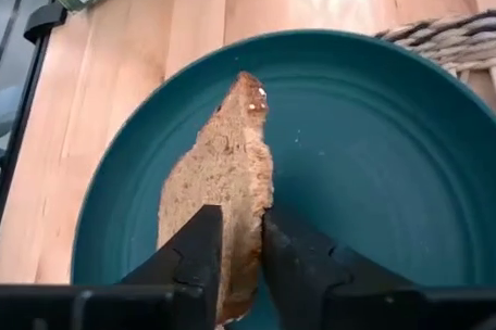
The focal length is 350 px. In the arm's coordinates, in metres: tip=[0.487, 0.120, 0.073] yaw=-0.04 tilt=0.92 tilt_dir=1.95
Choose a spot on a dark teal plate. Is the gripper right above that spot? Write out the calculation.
Dark teal plate: pixel (387, 150)
Spot straight below the gripper: (244, 211)
Error right in the picture ~ 0.045 m
Error up in the picture ~ 0.038 m
Picture right, in the arm's axes = (cos(yaw), sin(yaw)) = (cos(-0.04), sin(-0.04)) = (0.999, -0.040)
Picture up, in the arm's axes = (-sin(yaw), cos(yaw)) = (0.040, 0.999)
Move = error right * picture right + error up * picture up = 0.045 * (0.999, -0.040) + 0.038 * (0.040, 0.999) = (0.046, 0.036) m
Target = tip + move = (0.487, 0.120) + (0.046, 0.036) = (0.533, 0.156) m
Length of the move = sqrt(0.046**2 + 0.036**2) = 0.058 m
Lined up (within 0.02 m)? 0.058 >= 0.02, so no
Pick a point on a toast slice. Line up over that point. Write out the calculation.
Toast slice: pixel (219, 170)
Spot straight below the gripper: (244, 211)
Error right in the picture ~ -0.007 m
Error up in the picture ~ 0.014 m
Picture right, in the arm's axes = (cos(yaw), sin(yaw)) = (cos(-0.04), sin(-0.04)) = (0.999, -0.040)
Picture up, in the arm's axes = (-sin(yaw), cos(yaw)) = (0.040, 0.999)
Move = error right * picture right + error up * picture up = -0.007 * (0.999, -0.040) + 0.014 * (0.040, 0.999) = (-0.006, 0.014) m
Target = tip + move = (0.487, 0.120) + (-0.006, 0.014) = (0.481, 0.134) m
Length of the move = sqrt((-0.006)**2 + 0.014**2) = 0.015 m
Lined up already (within 0.02 m)? 0.015 < 0.02, so yes
